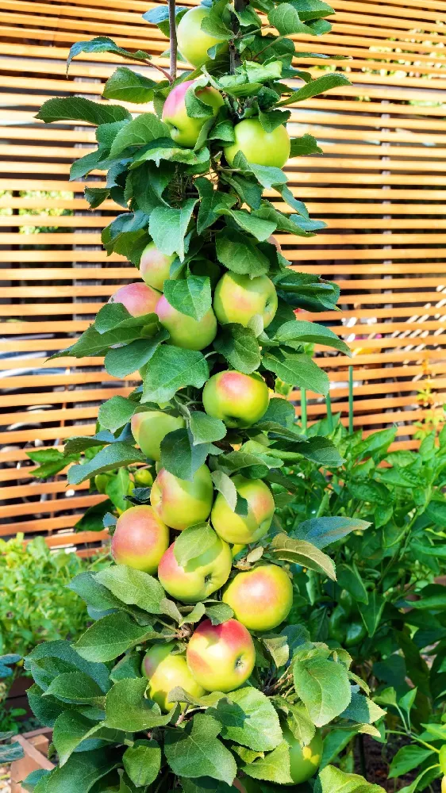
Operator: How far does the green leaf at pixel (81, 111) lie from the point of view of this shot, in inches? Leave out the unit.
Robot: 50.5
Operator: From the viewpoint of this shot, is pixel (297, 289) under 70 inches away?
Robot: Yes.
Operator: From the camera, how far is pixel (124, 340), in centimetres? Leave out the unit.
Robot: 122.6
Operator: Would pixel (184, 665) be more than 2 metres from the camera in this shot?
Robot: No.
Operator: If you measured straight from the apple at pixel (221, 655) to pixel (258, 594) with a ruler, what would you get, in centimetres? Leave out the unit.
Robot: 8.4
